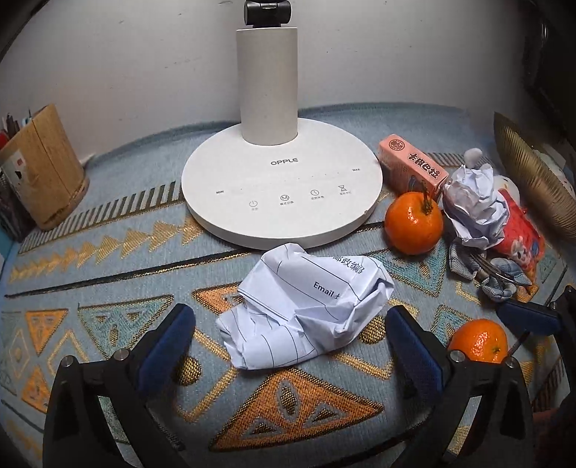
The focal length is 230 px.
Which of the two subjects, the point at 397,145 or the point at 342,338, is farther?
the point at 397,145

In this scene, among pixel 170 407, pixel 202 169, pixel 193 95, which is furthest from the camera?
pixel 193 95

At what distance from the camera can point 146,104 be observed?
0.604 feet

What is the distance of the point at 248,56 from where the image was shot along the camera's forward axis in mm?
124

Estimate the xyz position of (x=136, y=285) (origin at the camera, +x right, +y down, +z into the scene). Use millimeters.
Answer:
(-99, 33, 122)

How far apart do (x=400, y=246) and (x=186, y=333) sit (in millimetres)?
131

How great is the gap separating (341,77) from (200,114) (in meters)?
0.166

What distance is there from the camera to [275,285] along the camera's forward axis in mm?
104

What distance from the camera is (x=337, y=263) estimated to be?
0.306 feet

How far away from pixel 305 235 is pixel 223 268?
0.052 m

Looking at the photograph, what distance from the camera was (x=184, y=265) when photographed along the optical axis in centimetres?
13.2

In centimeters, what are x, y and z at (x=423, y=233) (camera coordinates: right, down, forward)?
(8.0, -0.1, 11.7)

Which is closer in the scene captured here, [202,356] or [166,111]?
[202,356]

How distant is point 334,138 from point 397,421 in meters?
0.218

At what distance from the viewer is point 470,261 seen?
12.0 cm

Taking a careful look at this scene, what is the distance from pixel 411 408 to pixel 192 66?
321 mm

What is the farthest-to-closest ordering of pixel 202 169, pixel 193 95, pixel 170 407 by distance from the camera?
pixel 193 95 > pixel 202 169 > pixel 170 407

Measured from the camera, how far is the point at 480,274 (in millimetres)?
116

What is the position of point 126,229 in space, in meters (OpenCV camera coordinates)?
(-0.131, -0.004, 0.150)

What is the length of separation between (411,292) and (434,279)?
2.3 cm

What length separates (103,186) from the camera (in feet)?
0.615

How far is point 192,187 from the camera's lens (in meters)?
0.151

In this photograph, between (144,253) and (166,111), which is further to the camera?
(166,111)
